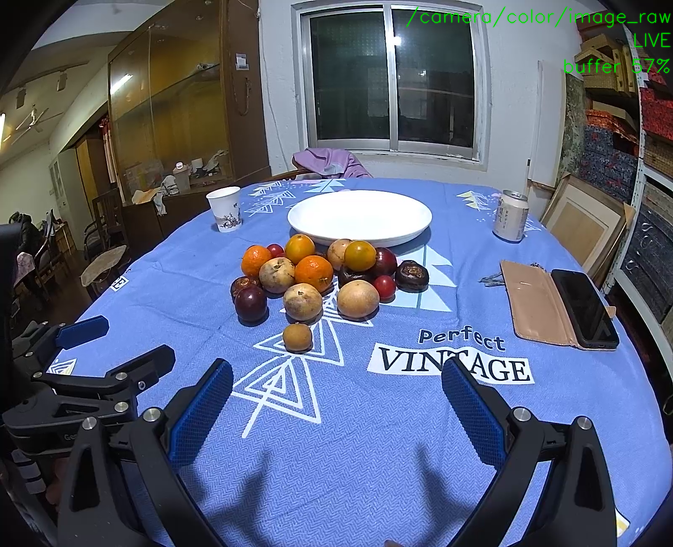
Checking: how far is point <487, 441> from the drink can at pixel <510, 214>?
459 mm.

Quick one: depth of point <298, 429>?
175 mm.

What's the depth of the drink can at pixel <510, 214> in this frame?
388 mm.

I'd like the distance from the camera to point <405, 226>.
450 mm.

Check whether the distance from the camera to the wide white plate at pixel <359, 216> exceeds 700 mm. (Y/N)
N.

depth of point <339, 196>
545 mm.

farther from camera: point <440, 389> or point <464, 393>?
Point <440, 389>.

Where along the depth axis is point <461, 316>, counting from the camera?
266 mm.

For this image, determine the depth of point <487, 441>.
63 mm.

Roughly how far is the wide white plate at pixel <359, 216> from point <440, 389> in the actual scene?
375 mm.

